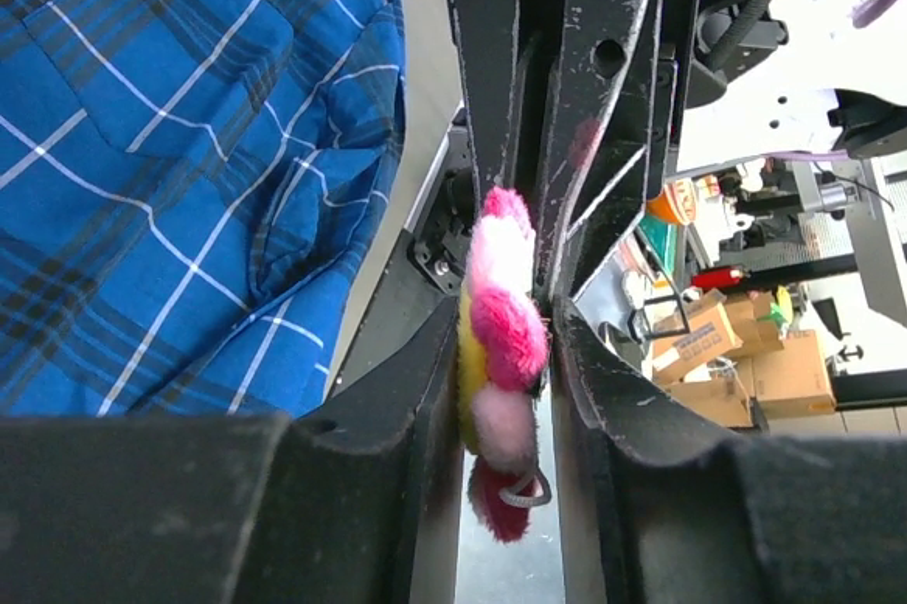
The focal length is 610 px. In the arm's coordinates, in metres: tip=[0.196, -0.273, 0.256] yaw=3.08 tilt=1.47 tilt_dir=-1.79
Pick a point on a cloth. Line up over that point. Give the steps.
Cloth: at (202, 30)
Going straight down, the gripper lands at: (48, 420)
Error right in the picture ≈ 0.001 m
Error up in the picture ≈ 0.240 m
Picture right, in the arm's axes = (cos(yaw), sin(yaw)) = (cos(3.08), sin(3.08)) = (-0.998, 0.062)
Picture up, in the arm's axes = (-sin(yaw), cos(yaw)) = (-0.062, -0.998)
Move = error right × picture right + error up × picture up = 0.001 × (-0.998, 0.062) + 0.240 × (-0.062, -0.998) = (-0.016, -0.239) m
Target = tip + move = (0.196, -0.273) + (-0.016, -0.239) = (0.180, -0.512) m
Distance to move = √((-0.016)² + (-0.239)²) = 0.240 m
Lined up before moving (within 0.02 m)? 0.240 ≥ 0.02, so no
